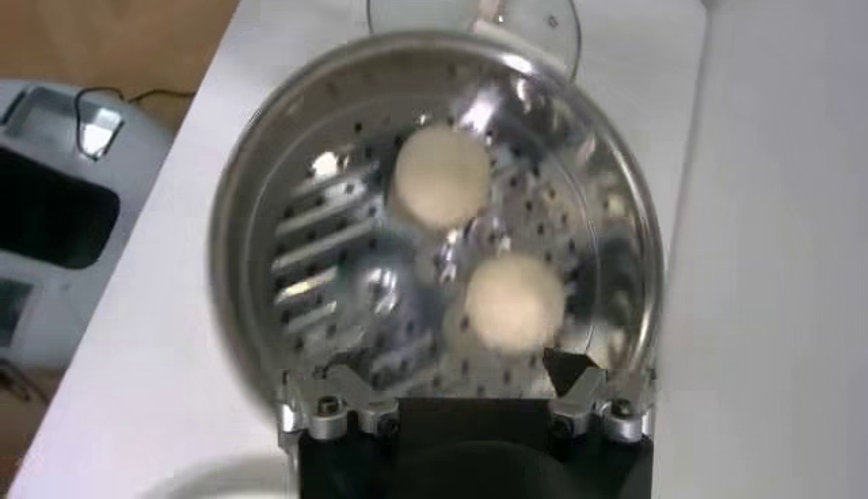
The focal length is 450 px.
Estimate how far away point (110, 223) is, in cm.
87.7
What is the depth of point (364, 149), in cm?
35.4
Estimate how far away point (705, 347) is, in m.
0.48
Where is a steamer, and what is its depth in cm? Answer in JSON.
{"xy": [434, 217], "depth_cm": 33.4}
